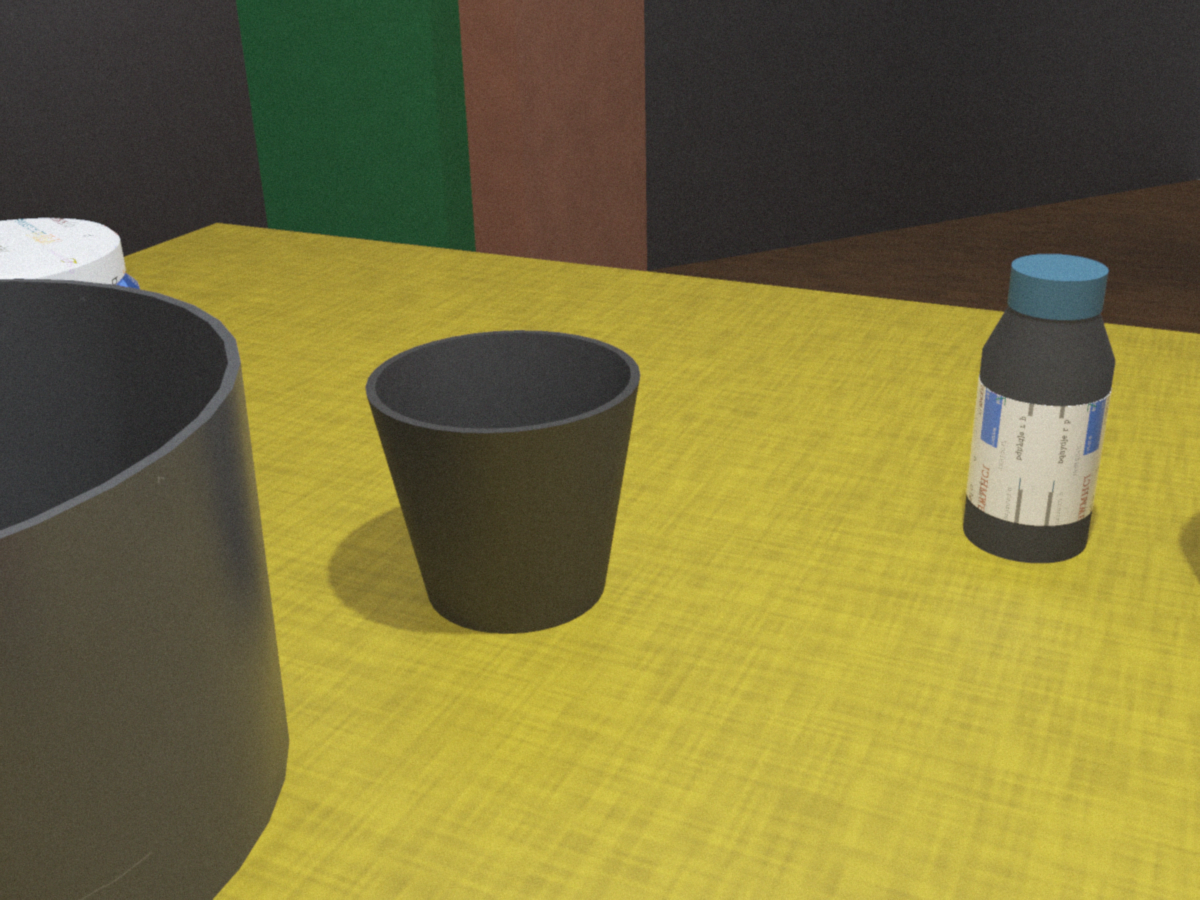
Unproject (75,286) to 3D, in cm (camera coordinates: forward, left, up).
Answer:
(37.2, 15.5, 4.8)

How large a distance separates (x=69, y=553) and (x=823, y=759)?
8.00 inches

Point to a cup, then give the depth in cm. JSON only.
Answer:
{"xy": [508, 490], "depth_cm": 37.2}

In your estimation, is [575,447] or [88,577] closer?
[88,577]

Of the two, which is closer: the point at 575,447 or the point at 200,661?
the point at 200,661

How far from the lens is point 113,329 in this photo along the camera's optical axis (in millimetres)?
373

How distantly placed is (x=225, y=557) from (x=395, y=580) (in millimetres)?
148

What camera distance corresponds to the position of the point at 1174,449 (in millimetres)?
514

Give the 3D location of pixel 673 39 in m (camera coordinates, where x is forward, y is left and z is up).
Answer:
(3.195, -0.187, 1.043)

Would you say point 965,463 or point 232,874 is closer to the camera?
point 232,874

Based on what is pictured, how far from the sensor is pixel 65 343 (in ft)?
1.252

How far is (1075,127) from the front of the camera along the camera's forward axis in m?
3.870

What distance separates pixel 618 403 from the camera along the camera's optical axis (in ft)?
1.237

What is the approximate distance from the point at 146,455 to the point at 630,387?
0.151 metres

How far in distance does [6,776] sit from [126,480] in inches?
2.42

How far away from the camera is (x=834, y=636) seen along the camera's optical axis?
0.398 meters

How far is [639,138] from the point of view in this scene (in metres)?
2.122

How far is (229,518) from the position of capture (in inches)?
11.51
